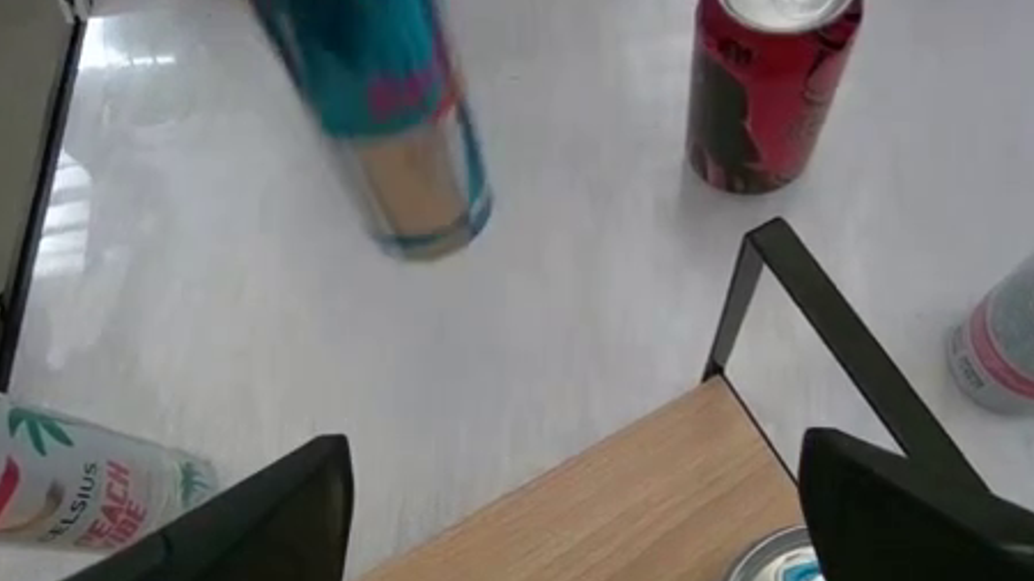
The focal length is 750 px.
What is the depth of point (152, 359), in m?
0.433
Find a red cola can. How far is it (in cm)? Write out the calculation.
Position in the image: (777, 12)
Edges: (695, 59), (842, 71)
Apparent span = sqrt((842 - 695)**2 + (71 - 59)**2) = 147 px
Physical span ~ 5.8 cm
Depth = focal length * physical span / apparent span = 750 * 5.8 / 147 = 29.6 cm
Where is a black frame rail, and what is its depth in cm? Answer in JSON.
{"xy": [773, 251], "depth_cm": 19.8}
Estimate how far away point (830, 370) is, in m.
0.360
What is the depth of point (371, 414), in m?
0.397
